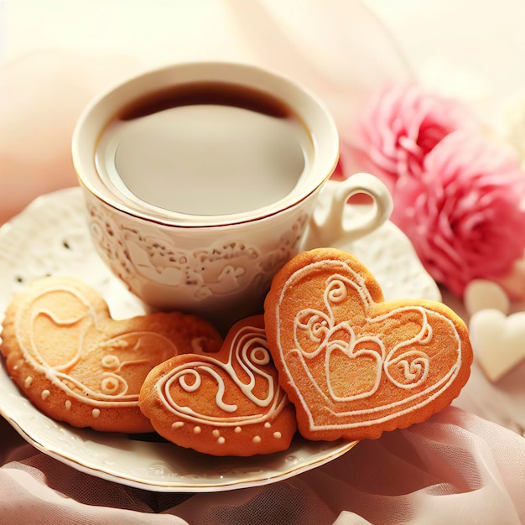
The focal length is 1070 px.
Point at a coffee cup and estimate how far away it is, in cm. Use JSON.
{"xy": [210, 183], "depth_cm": 37.3}
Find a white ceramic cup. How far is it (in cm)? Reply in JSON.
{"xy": [220, 241], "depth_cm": 35.1}
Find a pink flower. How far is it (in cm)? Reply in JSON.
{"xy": [405, 131], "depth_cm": 46.2}
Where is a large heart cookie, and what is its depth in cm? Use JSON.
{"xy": [360, 350], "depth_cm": 35.4}
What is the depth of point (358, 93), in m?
0.489
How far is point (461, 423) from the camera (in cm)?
37.4
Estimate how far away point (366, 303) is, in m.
0.362
